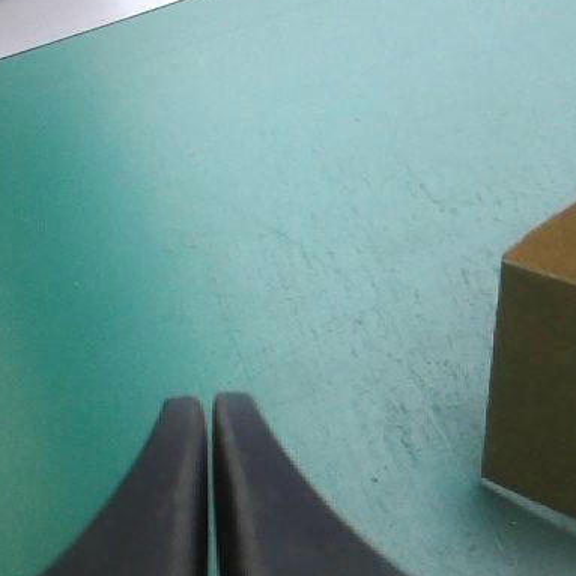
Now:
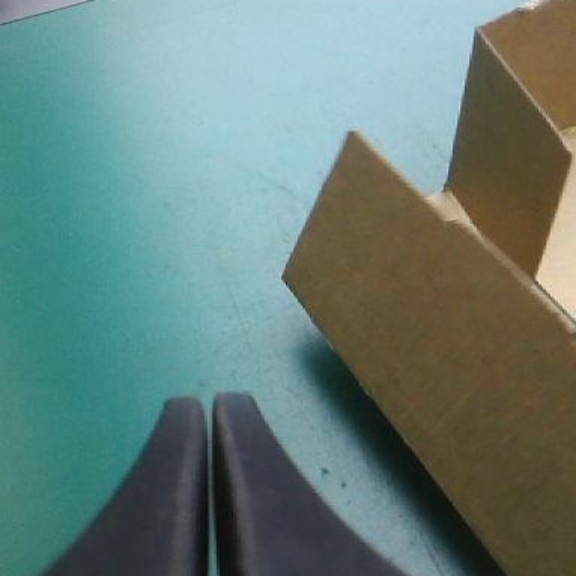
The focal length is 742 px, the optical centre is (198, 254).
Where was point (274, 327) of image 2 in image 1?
[277, 375]
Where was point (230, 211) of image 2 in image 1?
[229, 257]
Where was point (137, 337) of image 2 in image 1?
[148, 388]
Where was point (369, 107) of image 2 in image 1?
[356, 146]
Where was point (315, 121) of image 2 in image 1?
[305, 161]
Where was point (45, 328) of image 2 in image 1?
[59, 381]
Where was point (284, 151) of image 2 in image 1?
[278, 193]
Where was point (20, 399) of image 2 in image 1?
[40, 454]
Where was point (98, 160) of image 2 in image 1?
[97, 205]
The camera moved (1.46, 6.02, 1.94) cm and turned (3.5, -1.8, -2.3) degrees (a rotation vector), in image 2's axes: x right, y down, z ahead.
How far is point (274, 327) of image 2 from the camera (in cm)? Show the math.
In image 1: (277, 375)
Lens distortion: small
Without the rotation = (277, 375) rotated by (-3.5, 1.8, 2.3) degrees = (296, 426)
Shift in y = 426 - 327 = 99 px
Pixels from centre = 426 - 254 = 172 px
Depth = (focal length * move down - pixels from centre * move ahead) / shift = (742 * 6.02 - 172 * 1.94) / 99 = (4466.84 - 333.68) / 99 = 4133.16 / 99 = 41.7 cm
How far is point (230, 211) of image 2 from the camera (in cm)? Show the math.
In image 1: (229, 257)
Lens distortion: small
Without the rotation = (229, 257) rotated by (-3.5, 1.8, 2.3) degrees = (251, 304)
Shift in y = 304 - 211 = 93 px
Pixels from centre = 304 - 254 = 50 px
Depth = (focal length * move down - pixels from centre * move ahead) / shift = (742 * 6.02 - 50 * 1.94) / 93 = (4466.84 - 97) / 93 = 4369.84 / 93 = 47.0 cm
